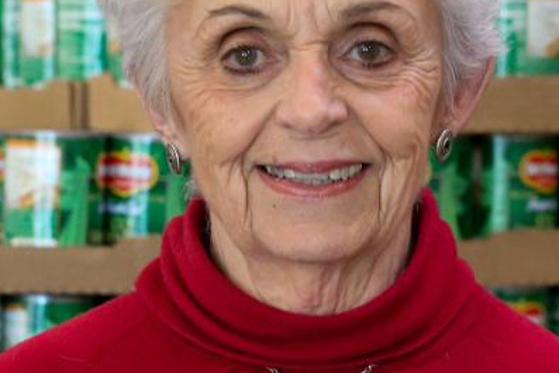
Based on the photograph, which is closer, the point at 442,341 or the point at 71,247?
the point at 442,341

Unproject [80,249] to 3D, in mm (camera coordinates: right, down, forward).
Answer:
(-286, 91, 2748)

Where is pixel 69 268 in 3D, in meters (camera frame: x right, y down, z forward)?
(-0.30, 0.12, 2.75)

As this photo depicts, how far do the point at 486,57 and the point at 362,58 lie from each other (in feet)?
0.56

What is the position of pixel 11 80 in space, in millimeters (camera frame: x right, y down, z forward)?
(-423, -167, 3016)

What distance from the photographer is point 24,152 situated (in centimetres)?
278

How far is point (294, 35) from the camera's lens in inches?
61.6

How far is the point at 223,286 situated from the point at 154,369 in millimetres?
92

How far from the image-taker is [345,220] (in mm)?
1606

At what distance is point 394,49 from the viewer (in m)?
1.60

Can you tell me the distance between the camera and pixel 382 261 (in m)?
1.67

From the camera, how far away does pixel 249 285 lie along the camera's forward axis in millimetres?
1671

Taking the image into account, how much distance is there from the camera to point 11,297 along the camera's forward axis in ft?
9.19

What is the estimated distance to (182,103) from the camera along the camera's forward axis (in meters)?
1.65

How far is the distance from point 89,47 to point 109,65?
2.0 inches

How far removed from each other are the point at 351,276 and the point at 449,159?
1.23 metres

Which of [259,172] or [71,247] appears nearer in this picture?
[259,172]

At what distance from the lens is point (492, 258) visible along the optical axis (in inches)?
114

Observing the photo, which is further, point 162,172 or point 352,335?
point 162,172

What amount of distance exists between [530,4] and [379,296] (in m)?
1.38

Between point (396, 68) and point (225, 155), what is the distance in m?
0.16
